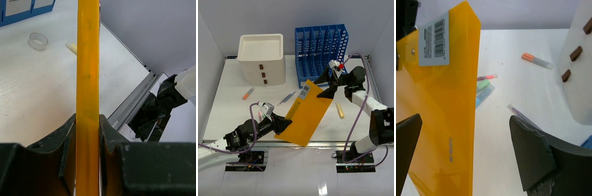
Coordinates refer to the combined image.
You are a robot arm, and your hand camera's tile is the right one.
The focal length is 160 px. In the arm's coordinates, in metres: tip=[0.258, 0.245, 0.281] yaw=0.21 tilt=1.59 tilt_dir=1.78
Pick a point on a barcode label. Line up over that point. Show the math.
Barcode label: pixel (434, 38)
Where the gripper would land: (465, 118)
Offset right in the picture ~ -0.025 m
Offset up in the picture ~ 0.055 m
Picture right, in the arm's axes = (cos(yaw), sin(yaw)) = (cos(0.21), sin(0.21)) = (0.978, 0.208)
Picture up, in the arm's axes = (-sin(yaw), cos(yaw)) = (-0.208, 0.978)
Move = offset right * picture right + offset up * picture up = -0.025 * (0.978, 0.208) + 0.055 * (-0.208, 0.978) = (-0.036, 0.049) m
Goal = tip + move = (0.258, 0.245) + (-0.036, 0.049) = (0.222, 0.294) m
Distance to move = sqrt((-0.036)**2 + 0.049**2) = 0.061 m
Lined up to begin with (within 0.02 m)? 0.061 >= 0.02, so no
